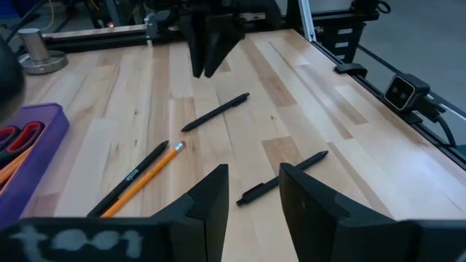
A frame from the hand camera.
Which way, left or right, should you tell someone standing behind the camera and facing the same way to turn so the purple box seen at (46, 113) is straight ahead?
1: left
2: right
1: left
For someone standing behind the camera and looking the same way, is the purple box seen at (46, 113) to their right or left?
1: left
2: right
1: left
